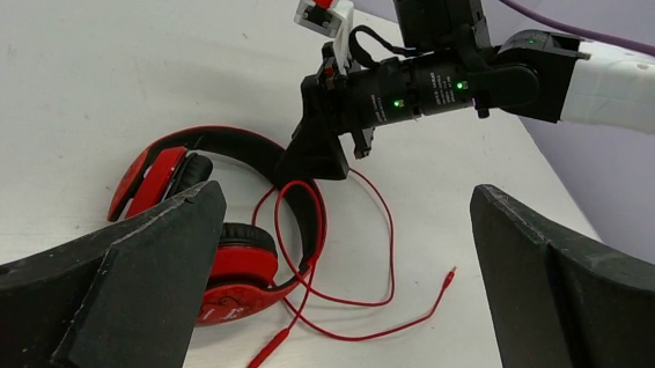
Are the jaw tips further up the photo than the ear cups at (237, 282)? yes
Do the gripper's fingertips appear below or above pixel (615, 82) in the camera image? below
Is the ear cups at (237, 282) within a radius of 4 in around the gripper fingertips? no
